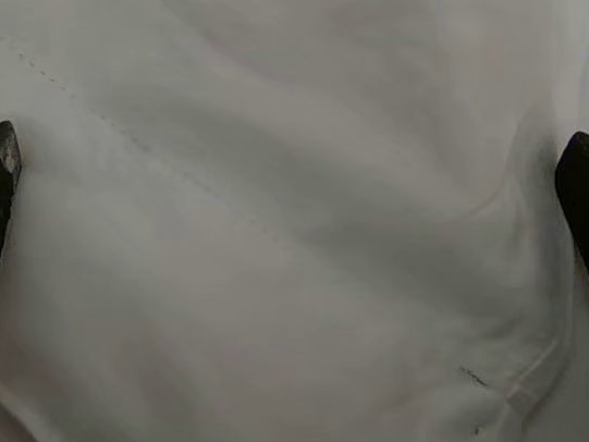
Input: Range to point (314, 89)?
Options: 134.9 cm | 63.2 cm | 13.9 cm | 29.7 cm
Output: 13.9 cm
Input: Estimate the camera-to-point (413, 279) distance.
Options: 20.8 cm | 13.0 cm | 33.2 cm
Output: 13.0 cm
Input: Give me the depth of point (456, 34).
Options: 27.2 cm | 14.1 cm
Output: 14.1 cm
